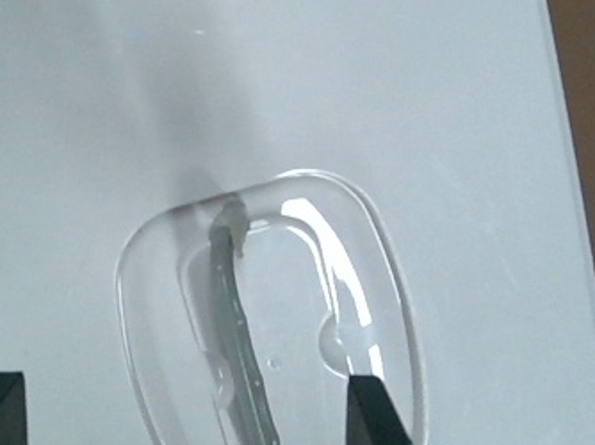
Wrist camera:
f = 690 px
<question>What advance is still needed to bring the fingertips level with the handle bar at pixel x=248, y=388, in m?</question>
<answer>0.062 m</answer>
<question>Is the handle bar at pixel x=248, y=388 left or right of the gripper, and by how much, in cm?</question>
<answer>1.7 cm to the right</answer>
